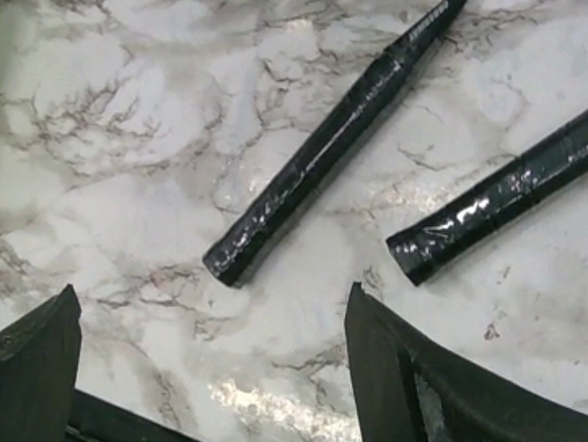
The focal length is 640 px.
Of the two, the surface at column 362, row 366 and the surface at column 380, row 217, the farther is the surface at column 380, row 217.
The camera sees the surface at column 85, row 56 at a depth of 19.6 inches.
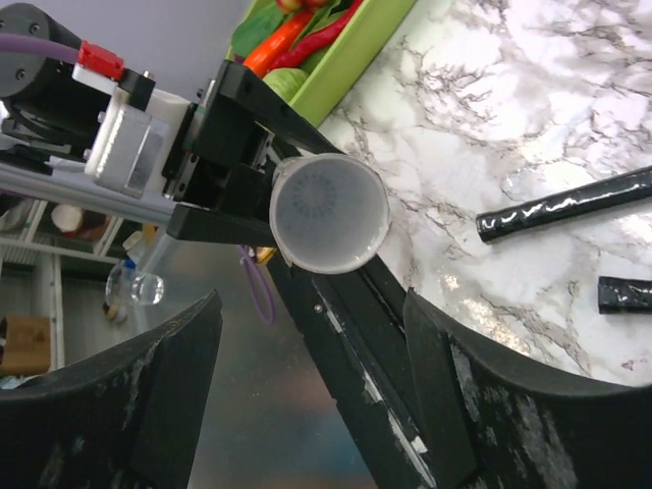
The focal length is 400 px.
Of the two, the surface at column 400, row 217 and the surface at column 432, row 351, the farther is the surface at column 400, row 217.
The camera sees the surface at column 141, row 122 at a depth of 7.4 inches.
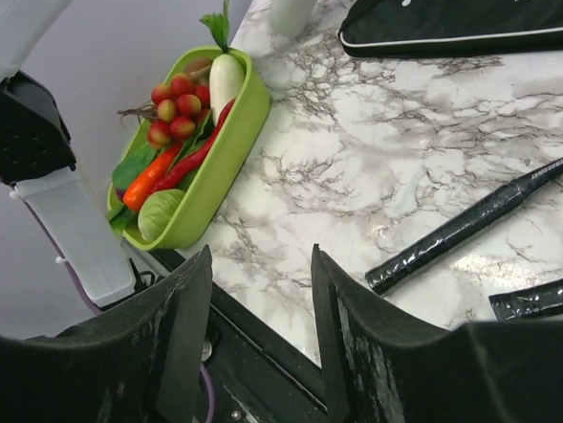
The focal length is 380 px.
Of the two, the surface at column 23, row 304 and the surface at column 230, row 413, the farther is the surface at column 23, row 304.
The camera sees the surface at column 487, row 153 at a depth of 14.7 inches.
